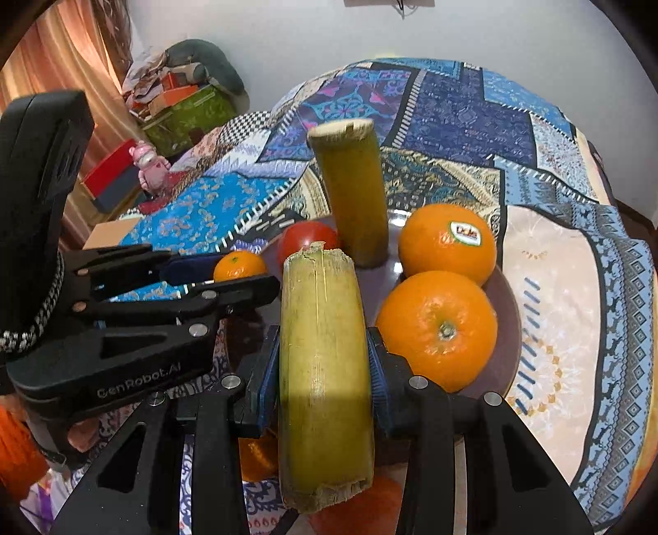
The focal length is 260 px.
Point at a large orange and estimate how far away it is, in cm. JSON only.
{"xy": [437, 320], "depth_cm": 10.0}
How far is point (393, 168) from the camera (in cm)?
27.0
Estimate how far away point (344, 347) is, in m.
0.089
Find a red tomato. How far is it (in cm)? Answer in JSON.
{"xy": [300, 235], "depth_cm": 16.4}
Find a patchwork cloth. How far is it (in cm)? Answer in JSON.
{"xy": [462, 136], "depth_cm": 28.0}
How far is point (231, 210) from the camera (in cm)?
27.8
